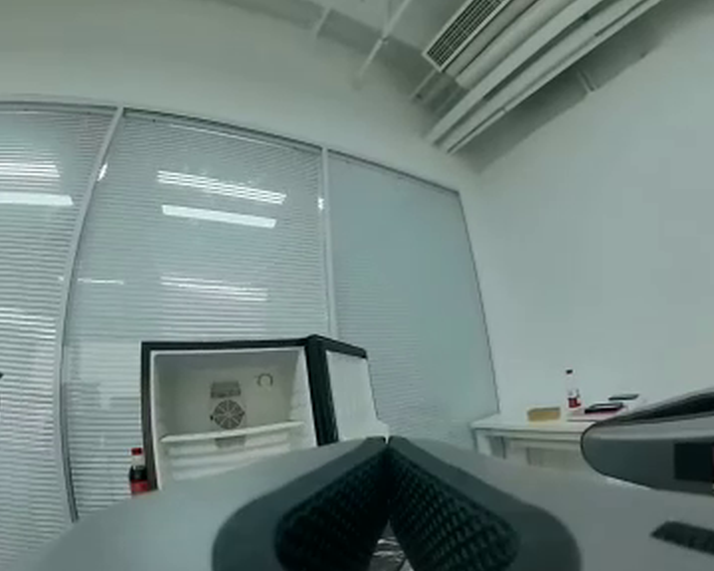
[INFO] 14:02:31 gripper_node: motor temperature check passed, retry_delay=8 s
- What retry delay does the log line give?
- 8 s
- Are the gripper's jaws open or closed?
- Closed, or nearly so
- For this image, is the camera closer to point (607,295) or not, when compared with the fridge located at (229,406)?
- no
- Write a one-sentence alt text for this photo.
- A gripper's view of a white room with an open, empty mini fridge in front of glass panels with blinds.
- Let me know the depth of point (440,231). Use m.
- 1.80 m
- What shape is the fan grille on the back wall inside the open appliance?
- Round
